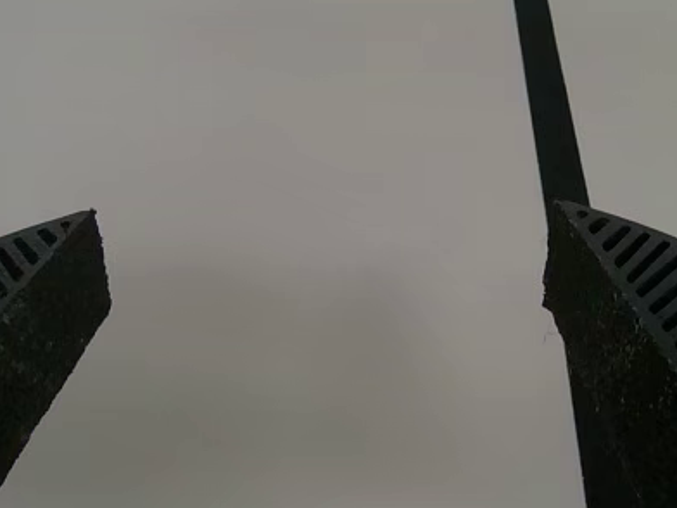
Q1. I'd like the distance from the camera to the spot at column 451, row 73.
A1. 43.3 cm

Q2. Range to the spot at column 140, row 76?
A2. 44.0 cm

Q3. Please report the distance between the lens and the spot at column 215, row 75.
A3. 43.8 cm

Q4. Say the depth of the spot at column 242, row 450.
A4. 28.9 cm

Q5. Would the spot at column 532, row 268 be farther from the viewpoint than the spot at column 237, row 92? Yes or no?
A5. no

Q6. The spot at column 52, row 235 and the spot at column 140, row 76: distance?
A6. 35.6 cm

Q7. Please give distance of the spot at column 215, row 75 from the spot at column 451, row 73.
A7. 15.3 cm

